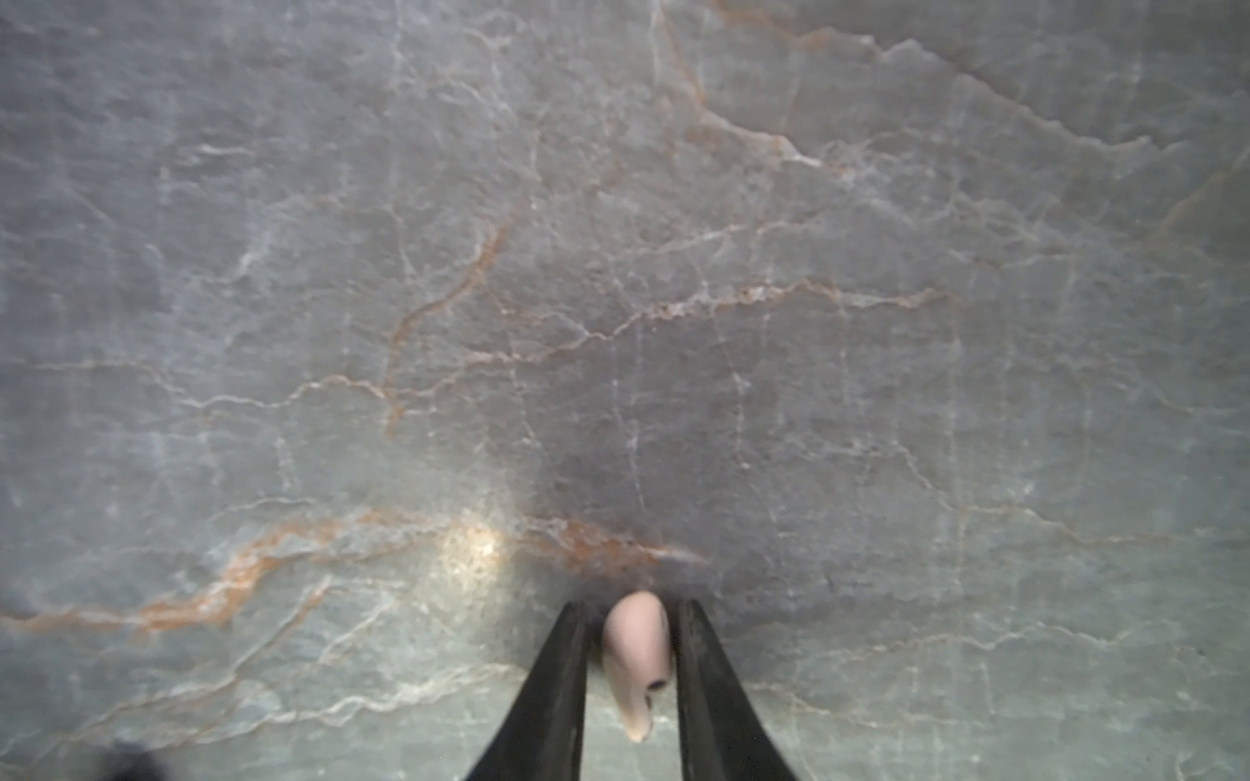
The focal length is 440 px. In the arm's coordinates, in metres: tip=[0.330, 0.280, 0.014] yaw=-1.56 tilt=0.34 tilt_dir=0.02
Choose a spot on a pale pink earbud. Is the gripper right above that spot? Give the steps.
Pale pink earbud: pixel (635, 627)
Going straight down, the gripper lands at: (627, 625)
Gap right in the picture ≈ 0.001 m
Gap up in the picture ≈ 0.002 m
Picture right, in the arm's axes = (cos(yaw), sin(yaw)) = (cos(-1.56), sin(-1.56)) = (0.011, -1.000)
Picture up, in the arm's axes = (-sin(yaw), cos(yaw)) = (1.000, 0.011)
Move = gap right × picture right + gap up × picture up = 0.001 × (0.011, -1.000) + 0.002 × (1.000, 0.011) = (0.002, -0.001) m
New position = tip + move = (0.330, 0.280) + (0.002, -0.001) = (0.332, 0.279) m
Length of the move = √(0.002² + (-0.001)²) = 0.002 m
Lined up (within 0.02 m)? 0.002 < 0.02, so yes
